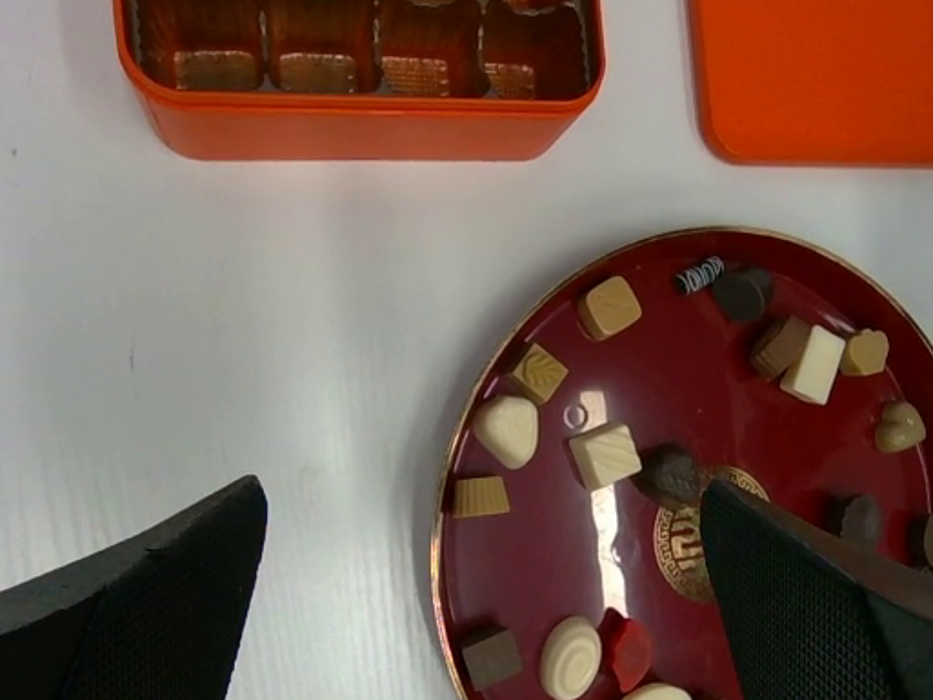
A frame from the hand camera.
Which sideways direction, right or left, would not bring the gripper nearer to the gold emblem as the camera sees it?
left
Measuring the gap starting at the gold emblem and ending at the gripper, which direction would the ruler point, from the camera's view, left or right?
left
